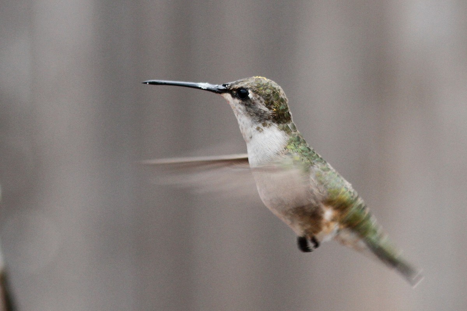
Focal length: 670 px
Operator: Find the distance between the hummingbird and the camera.
Robot: approximately 6.3 inches
Operator: Determine whether the point at (244,180) or the point at (369,225) is closer to the camera.
Robot: the point at (244,180)
Operator: How far does the camera sit from the point at (318,171)?
Robot: approximately 6.9 inches
Operator: Find the real distance, not the image one, between the hummingbird near (294,174) and the point at (244,180).
Robot: approximately 0.5 inches
Operator: Depth estimate for the point at (306,213), please.
Robot: approximately 6.7 inches
